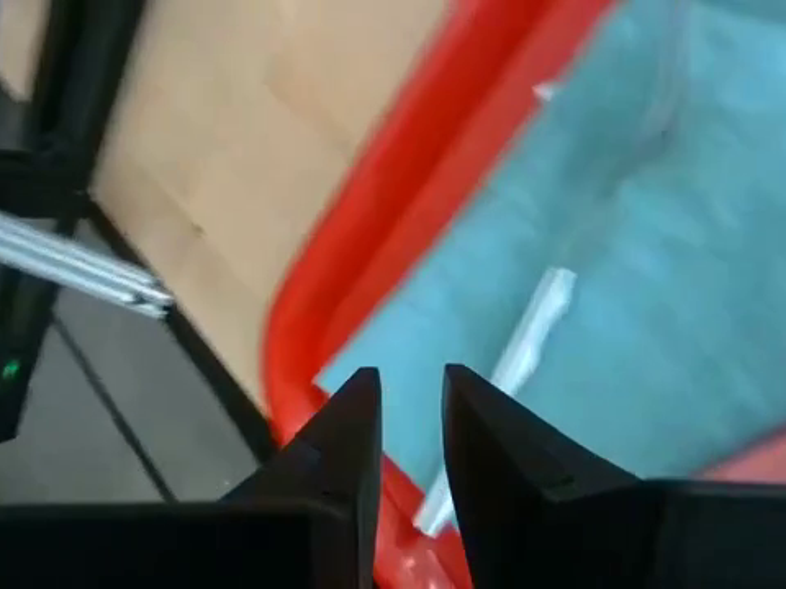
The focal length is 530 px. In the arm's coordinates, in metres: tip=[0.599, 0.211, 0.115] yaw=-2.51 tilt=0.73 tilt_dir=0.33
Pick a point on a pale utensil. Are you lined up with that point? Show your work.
Pale utensil: pixel (539, 329)
Where the gripper would land if it went straight down: (564, 319)
Offset right in the image ≈ -0.007 m
Offset up in the image ≈ -0.004 m
Image right, in the arm's axes = (cos(yaw), sin(yaw)) = (cos(-2.51), sin(-2.51)) = (-0.807, -0.590)
Image up, in the arm's axes = (-sin(yaw), cos(yaw)) = (0.590, -0.807)
Move = offset right × image right + offset up × image up = -0.007 × (-0.807, -0.590) + (-0.004) × (0.590, -0.807) = (0.003, 0.007) m
Goal = tip + move = (0.599, 0.211) + (0.003, 0.007) = (0.602, 0.218) m
Distance to move = √(0.003² + 0.007²) = 0.008 m
Lined up (within 0.02 m)? 0.008 < 0.02, so yes
